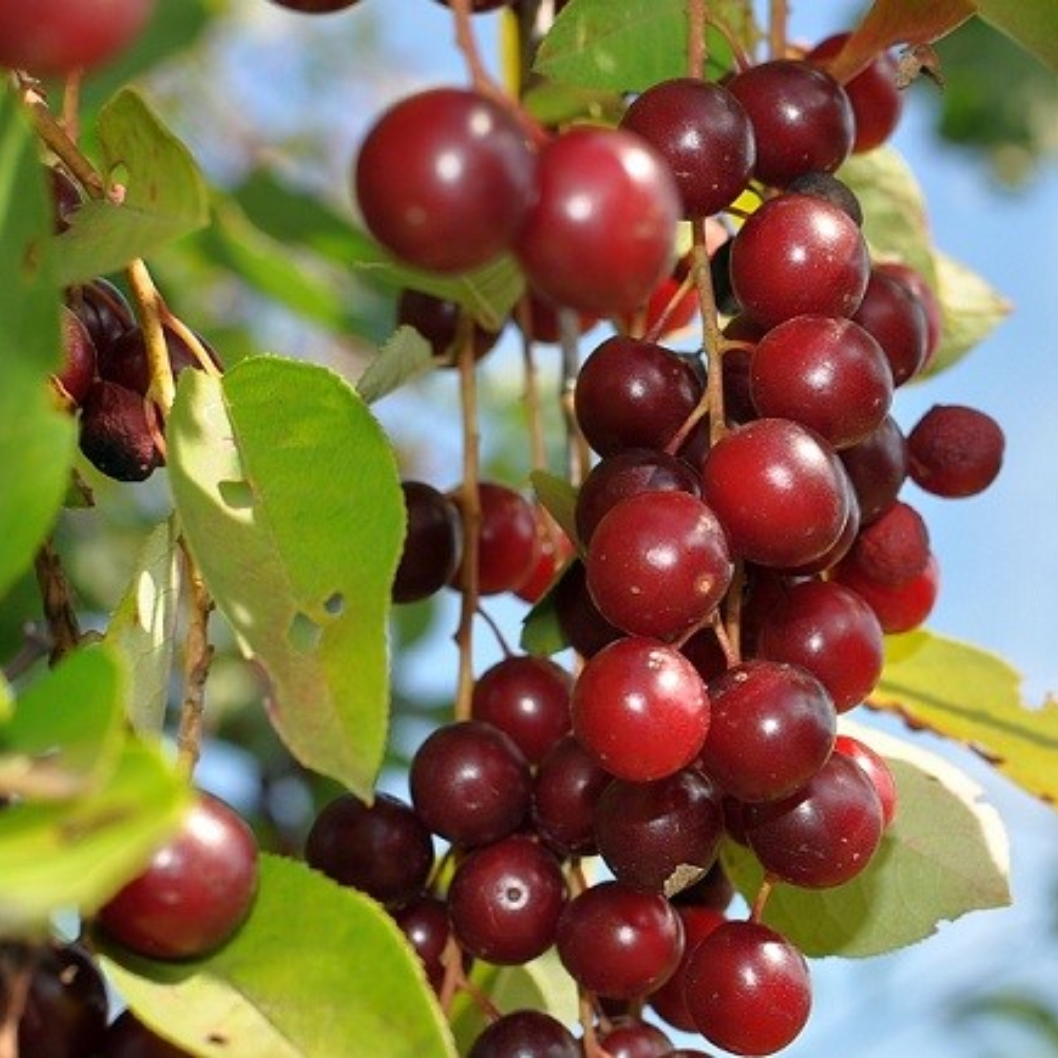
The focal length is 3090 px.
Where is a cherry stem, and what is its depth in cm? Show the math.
Position in the image: (468, 529)
Edges: (463, 718), (468, 329)
Apparent size = √((468 − 463)² + (718 − 329)²) = 389 px
Physical size ≈ 3.1 cm
Distance from the camera = focal length × physical size ÷ apparent size = 3090 × 3.1 ÷ 389 = 24.6 cm
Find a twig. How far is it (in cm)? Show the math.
Position in the image: (193, 665)
Edges: (186, 541), (188, 777)
Apparent size = √((188 − 186)² + (777 − 541)²) = 236 px
Physical size ≈ 1.4 cm
Distance from the camera = focal length × physical size ÷ apparent size = 3090 × 1.4 ÷ 236 = 18.3 cm
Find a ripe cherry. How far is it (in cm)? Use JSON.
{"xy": [446, 178], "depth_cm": 15.6}
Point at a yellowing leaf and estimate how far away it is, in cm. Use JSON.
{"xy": [1042, 760], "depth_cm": 24.8}
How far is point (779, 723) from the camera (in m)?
0.19
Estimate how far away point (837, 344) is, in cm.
20.1
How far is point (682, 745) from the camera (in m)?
0.19
